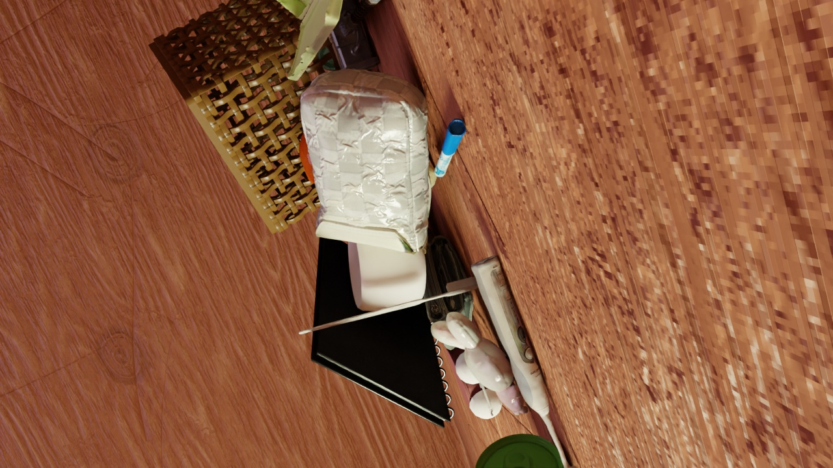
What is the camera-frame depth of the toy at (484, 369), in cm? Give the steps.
Opposite edges: (432, 323), (526, 412)
True span parallel to the image plane ≈ 12.8 cm
Span in the image = sqrt((526 - 432)^2 + (412 - 323)^2) = 129 px
Focal length ≈ 600 px
Distance from the camera = focal length * true span / span in the image = 600 * 12.8 / 129 = 59.5 cm
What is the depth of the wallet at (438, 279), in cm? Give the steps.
Opposite edges: (443, 236), (443, 320)
True span parallel to the image plane ≈ 9.8 cm
Span in the image = 320 - 236 = 84 px
Distance from the camera = focal length * true span / span in the image = 600 * 9.8 / 84 = 70.0 cm
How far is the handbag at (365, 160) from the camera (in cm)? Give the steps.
Opposite edges: (365, 70), (365, 244)
True span parallel to the image plane ≈ 15.9 cm
Span in the image = 244 - 70 = 174 px
Distance from the camera = focal length * true span / span in the image = 600 * 15.9 / 174 = 54.8 cm
